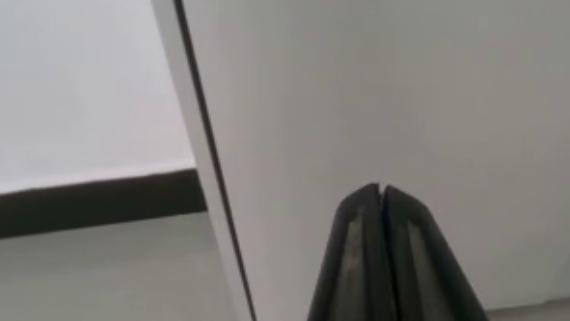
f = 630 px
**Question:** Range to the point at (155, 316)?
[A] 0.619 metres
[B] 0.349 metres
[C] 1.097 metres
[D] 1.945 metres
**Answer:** [A]

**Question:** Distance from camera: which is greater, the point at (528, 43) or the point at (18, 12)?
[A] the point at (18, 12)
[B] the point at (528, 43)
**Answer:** [A]

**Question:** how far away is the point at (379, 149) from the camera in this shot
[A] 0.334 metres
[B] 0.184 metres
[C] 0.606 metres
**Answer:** [A]

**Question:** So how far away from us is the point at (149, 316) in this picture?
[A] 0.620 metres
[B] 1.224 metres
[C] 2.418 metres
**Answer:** [A]

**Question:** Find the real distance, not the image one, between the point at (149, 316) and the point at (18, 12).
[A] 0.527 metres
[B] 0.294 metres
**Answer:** [B]

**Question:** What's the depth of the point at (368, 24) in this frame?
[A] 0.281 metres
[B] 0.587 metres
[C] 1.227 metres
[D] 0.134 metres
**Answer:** [A]

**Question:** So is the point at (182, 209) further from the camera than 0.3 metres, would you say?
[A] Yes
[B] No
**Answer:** [A]

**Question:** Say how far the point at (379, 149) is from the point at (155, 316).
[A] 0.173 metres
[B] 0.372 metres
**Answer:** [B]

